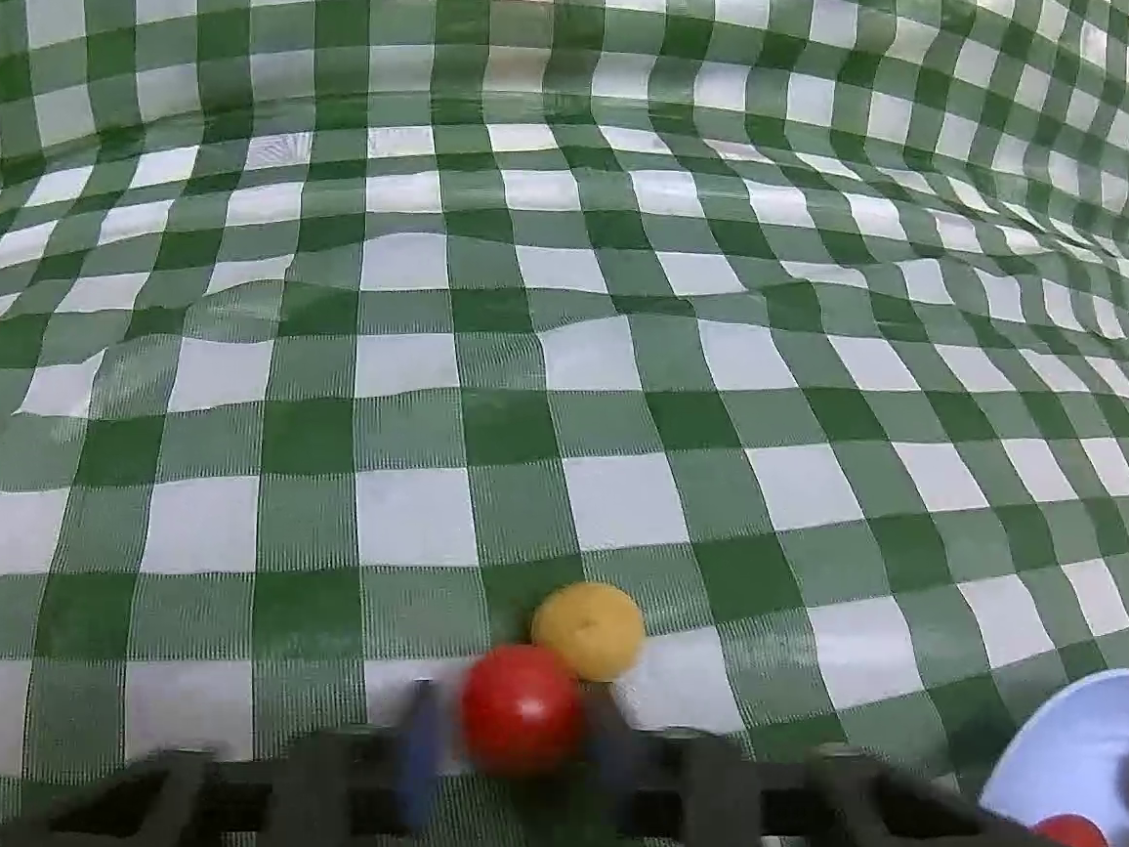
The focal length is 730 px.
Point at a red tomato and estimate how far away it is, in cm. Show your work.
Position in the image: (519, 693)
Edges: (517, 644), (526, 775)
Size in the image = √((526 − 517)² + (775 − 644)²) = 131 px
Real size ≈ 2.9 cm
Distance = focal length × real size ÷ size in the image = 730 × 2.9 ÷ 131 = 16.2 cm
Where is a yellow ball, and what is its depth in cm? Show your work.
Position in the image: (589, 622)
Edges: (551, 595), (634, 660)
Size in the image = √((634 − 551)² + (660 − 595)²) = 105 px
Real size ≈ 2.6 cm
Distance = focal length × real size ÷ size in the image = 730 × 2.6 ÷ 105 = 18.1 cm
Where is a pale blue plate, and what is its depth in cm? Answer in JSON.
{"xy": [1072, 759], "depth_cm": 16.1}
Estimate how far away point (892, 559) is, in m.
0.207
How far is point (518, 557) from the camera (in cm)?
19.9
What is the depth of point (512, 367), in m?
0.237
